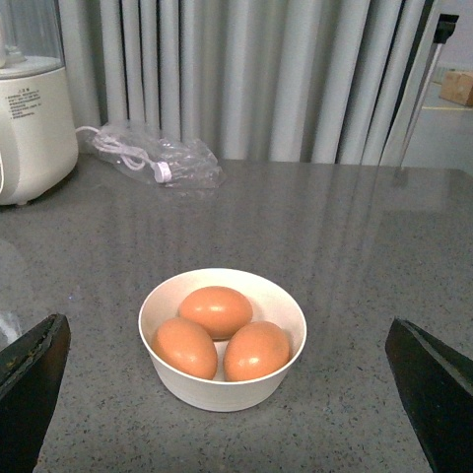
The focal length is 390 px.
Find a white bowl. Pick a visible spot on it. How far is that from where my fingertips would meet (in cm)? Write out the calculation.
Where the fingertips would meet: pixel (220, 329), depth ~ 10.0 cm
White bowl: pixel (273, 304), depth ~ 31.1 cm
Ahead = object depth - fingertip depth = 31.1 - 10.0 = 21.1 cm
Right of the fingertips ~ 5.8 cm
Down from the fingertips ~ 2.8 cm
Distance = sqrt(ahead**2 + right**2 + down**2) = sqrt(21.1**2 + 5.8**2 + 2.8**2) = 22.1 cm
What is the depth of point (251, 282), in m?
0.323
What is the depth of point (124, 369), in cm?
29.7
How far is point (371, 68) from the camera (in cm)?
62.6
